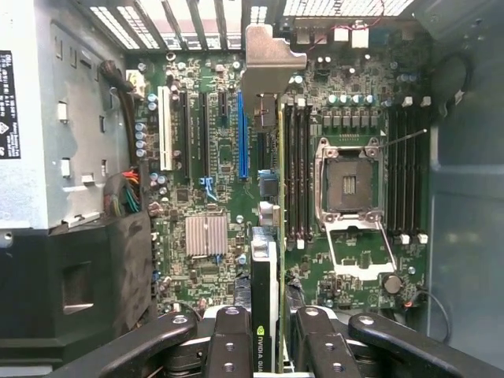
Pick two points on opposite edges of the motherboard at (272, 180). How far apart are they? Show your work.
Real size ≈ 30.7 cm
Edges: (149, 192), (427, 165)
Size in pixels = sqrt((427 - 149)^2 + (192 - 165)^2) = 279 px
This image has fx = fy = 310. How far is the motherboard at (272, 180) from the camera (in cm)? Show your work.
Depth = focal length * real size / size in pixels = 310 * 30.7 / 279 = 34.1 cm
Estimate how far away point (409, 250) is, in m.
0.350
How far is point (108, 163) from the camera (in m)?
0.282
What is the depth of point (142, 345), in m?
0.084
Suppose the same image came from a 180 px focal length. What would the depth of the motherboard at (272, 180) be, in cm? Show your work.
Depth = focal length * real size / size in pixels = 180 * 30.7 / 279 = 19.8 cm
